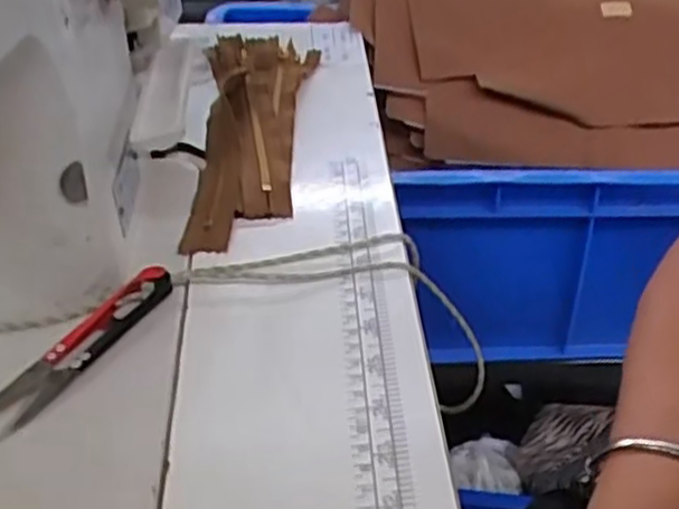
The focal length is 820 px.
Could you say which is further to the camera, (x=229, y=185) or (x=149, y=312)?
(x=229, y=185)

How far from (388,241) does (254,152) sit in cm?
10.7

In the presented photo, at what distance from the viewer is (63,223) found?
376 millimetres

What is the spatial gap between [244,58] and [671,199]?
1.129 feet

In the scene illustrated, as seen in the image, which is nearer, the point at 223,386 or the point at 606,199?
the point at 223,386

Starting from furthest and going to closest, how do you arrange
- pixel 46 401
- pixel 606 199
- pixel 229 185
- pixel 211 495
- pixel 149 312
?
pixel 606 199 → pixel 229 185 → pixel 149 312 → pixel 46 401 → pixel 211 495

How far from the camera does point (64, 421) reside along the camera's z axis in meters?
0.35

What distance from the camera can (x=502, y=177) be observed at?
61.8cm

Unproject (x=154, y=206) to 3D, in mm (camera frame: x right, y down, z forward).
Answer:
(-98, -26, 458)

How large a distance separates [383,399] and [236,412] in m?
0.06

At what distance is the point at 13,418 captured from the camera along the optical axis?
349 mm

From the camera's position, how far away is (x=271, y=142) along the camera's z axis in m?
0.51

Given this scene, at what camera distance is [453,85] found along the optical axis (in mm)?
664

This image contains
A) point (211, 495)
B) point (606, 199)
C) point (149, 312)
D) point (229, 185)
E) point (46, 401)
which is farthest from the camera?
point (606, 199)

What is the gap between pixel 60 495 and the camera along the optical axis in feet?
1.05

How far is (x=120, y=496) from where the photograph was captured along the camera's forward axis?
0.32 m

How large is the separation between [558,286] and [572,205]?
0.09 m

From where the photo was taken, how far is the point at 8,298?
38.1 centimetres

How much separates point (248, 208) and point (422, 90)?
0.25 meters

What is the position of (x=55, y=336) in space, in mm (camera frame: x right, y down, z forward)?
(-130, 38, 396)

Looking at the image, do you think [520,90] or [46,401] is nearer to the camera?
[46,401]

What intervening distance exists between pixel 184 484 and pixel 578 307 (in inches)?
18.31

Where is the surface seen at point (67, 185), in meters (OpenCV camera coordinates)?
(-0.114, -0.029, 0.367)
